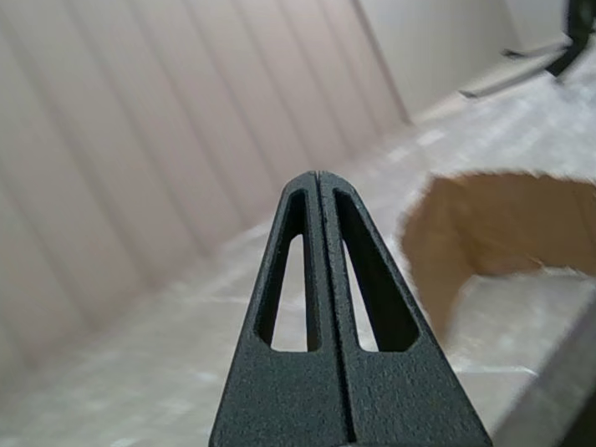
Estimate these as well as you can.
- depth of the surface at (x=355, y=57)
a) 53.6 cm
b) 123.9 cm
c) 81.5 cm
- c) 81.5 cm
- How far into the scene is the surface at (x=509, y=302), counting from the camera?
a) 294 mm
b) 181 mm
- a) 294 mm
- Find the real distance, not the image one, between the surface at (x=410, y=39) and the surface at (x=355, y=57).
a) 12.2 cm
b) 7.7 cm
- a) 12.2 cm
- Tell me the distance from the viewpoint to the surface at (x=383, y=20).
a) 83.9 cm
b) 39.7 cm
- a) 83.9 cm
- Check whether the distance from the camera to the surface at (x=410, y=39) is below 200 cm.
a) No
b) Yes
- b) Yes
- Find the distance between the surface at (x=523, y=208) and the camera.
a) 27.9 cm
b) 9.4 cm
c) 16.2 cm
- a) 27.9 cm
